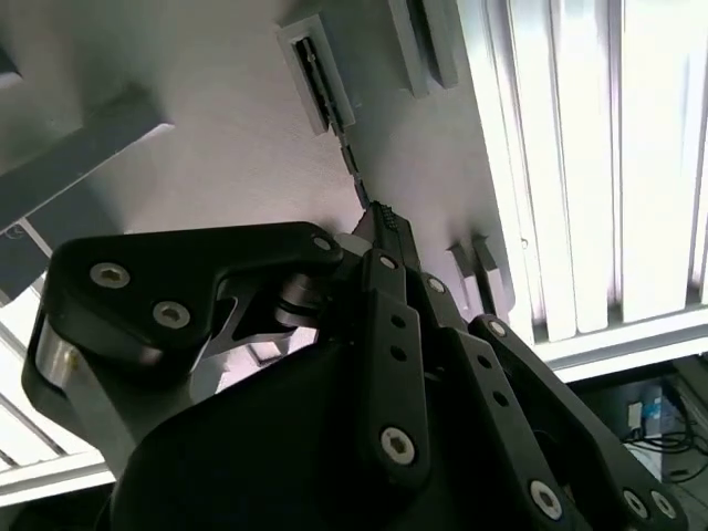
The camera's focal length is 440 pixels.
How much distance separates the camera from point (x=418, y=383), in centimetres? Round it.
I'd estimate 8 centimetres.
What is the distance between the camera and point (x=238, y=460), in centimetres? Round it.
Its depth is about 6 centimetres.
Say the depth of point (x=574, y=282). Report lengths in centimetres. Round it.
22 centimetres or so.
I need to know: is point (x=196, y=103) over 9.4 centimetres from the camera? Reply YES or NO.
YES.
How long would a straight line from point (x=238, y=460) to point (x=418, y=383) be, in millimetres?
I'd say 35 millimetres.
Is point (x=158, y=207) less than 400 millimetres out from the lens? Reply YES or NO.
YES.
